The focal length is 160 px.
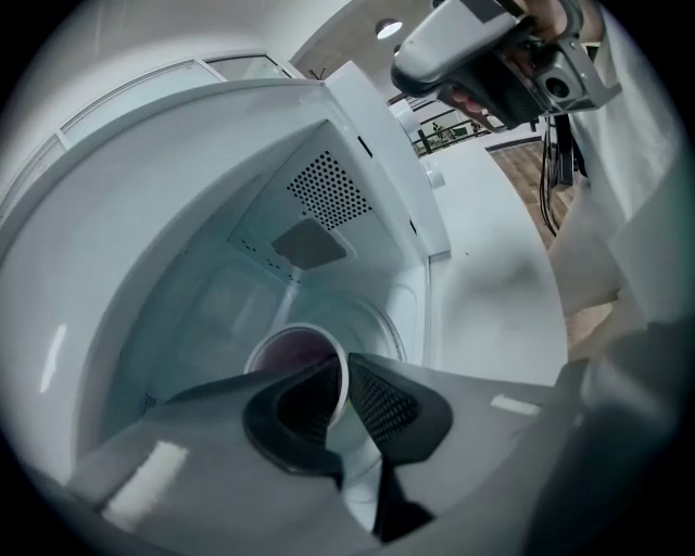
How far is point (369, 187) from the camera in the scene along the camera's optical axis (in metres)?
0.12

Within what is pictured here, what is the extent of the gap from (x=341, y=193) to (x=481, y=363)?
0.727 ft

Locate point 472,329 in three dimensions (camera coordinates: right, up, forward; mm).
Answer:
(147, -62, 154)

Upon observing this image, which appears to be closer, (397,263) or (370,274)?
(397,263)

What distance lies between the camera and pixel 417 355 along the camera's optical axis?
5.51 inches

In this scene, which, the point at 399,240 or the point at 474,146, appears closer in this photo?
the point at 399,240

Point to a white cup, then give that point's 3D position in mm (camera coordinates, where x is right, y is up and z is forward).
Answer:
[285, 352], at (-48, -63, 121)

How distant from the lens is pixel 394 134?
0.382 feet

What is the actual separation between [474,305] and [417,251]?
98mm

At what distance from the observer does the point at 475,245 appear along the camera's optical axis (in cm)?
20.3

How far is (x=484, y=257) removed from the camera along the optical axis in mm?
185

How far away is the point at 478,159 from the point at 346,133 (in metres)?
0.43

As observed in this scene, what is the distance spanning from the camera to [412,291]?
182mm

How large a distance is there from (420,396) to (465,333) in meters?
0.15

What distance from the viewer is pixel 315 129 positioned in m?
0.09

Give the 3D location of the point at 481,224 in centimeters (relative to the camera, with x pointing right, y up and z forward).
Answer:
(22.1, 8.2, 21.2)

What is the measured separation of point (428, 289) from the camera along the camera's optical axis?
7.37 inches

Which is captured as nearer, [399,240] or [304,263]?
[399,240]
